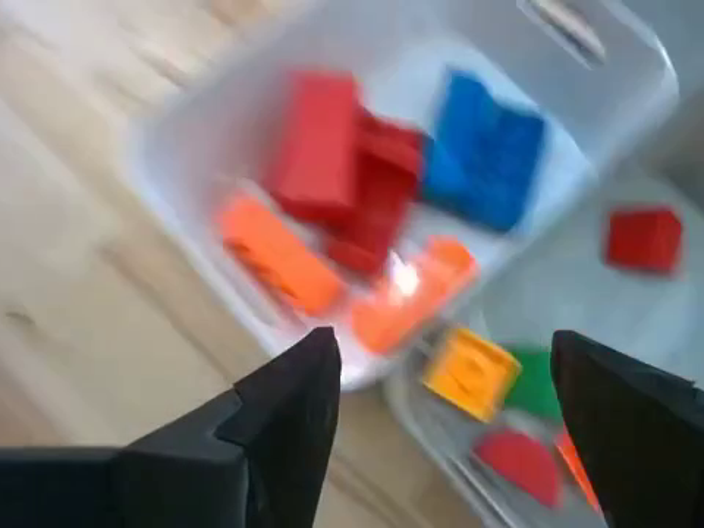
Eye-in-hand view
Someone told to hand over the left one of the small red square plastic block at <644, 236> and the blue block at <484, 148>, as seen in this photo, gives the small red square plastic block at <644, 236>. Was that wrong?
yes
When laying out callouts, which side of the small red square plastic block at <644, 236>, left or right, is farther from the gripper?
right
